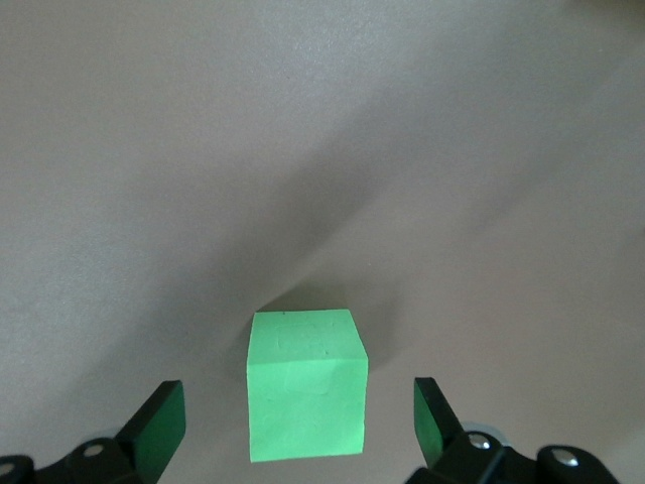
The real-world width of the small matte green foam cube seen at 307,357 is close to six centimetres.
From the viewpoint of this photo, the small matte green foam cube seen at 307,357 is twenty centimetres away.
